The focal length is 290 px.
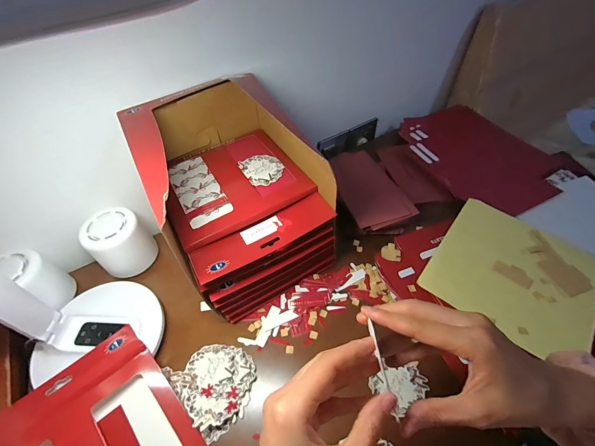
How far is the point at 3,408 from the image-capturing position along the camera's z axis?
36.4cm

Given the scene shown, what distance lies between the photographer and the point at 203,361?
0.397 m

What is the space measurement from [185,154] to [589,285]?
2.091ft

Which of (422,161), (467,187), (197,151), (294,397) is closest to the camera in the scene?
(294,397)

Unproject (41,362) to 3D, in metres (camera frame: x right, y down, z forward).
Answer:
(-0.336, 0.184, 0.387)

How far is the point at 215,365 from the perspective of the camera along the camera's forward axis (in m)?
0.394

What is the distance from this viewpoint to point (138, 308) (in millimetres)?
432

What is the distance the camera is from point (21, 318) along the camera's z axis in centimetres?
34.2

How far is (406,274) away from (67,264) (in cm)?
54.3

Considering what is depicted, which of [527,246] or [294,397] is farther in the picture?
[527,246]

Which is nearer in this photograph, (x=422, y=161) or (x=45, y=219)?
(x=45, y=219)

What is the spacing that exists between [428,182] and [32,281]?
68.2 centimetres

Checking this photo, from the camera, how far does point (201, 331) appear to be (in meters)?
0.435

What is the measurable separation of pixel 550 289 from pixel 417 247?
190 millimetres

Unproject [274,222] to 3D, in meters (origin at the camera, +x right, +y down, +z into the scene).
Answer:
(-0.031, 0.000, 0.399)

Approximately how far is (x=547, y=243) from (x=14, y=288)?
0.738m

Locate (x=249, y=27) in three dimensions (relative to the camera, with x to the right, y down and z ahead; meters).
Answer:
(-0.122, -0.504, 0.759)

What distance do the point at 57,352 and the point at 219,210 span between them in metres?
0.283

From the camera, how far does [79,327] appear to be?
0.406 m

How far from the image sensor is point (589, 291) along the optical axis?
1.375 ft

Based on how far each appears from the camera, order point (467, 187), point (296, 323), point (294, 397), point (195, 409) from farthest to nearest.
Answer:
point (467, 187)
point (296, 323)
point (195, 409)
point (294, 397)

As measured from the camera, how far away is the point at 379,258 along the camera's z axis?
0.473 m

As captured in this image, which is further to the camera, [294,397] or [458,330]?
[458,330]
